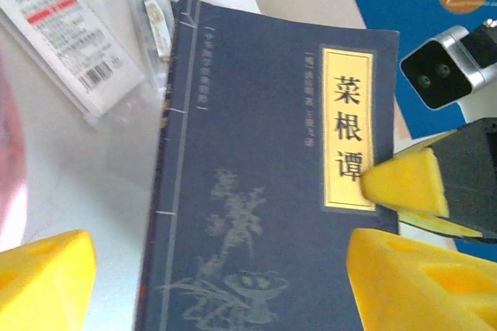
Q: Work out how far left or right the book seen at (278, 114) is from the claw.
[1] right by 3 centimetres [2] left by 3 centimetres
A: [1] right by 3 centimetres
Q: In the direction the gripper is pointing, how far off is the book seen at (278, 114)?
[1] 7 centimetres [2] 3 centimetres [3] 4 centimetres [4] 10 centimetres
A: [4] 10 centimetres
